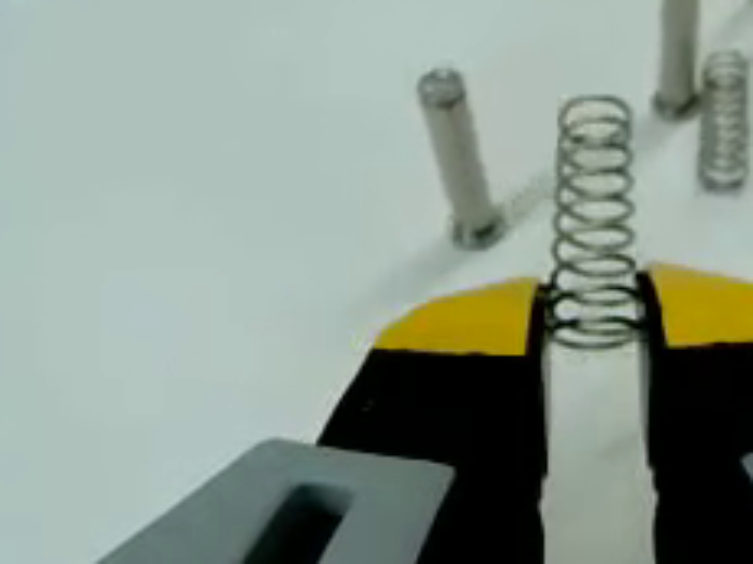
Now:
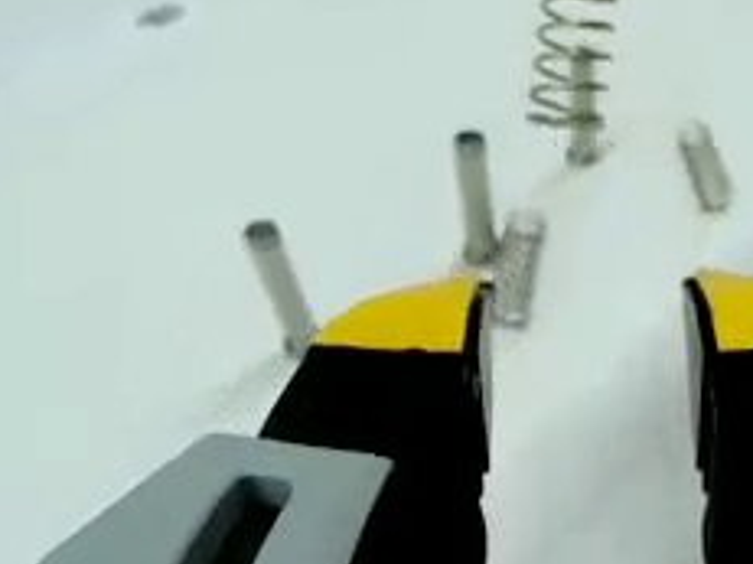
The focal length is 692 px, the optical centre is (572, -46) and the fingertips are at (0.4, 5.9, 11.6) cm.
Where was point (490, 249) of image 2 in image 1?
[687, 100]
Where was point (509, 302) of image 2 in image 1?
[719, 162]
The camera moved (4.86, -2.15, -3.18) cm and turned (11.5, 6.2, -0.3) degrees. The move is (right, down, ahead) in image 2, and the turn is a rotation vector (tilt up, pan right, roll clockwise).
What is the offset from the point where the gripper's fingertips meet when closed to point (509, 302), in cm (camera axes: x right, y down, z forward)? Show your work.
Same point in image 1: (719, 162)
Lens distortion: too large to triangulate
Depth by eye: about 22.6 cm
Right of the camera: about -2.3 cm
Down from the camera: about 12.5 cm
From the fingertips = (right, down, depth) - fingertips = (-2.3, 12.5, 22.6) - (0.4, 5.9, 11.6) = (-2.7, 6.6, 11.0) cm
Between the fingers? no
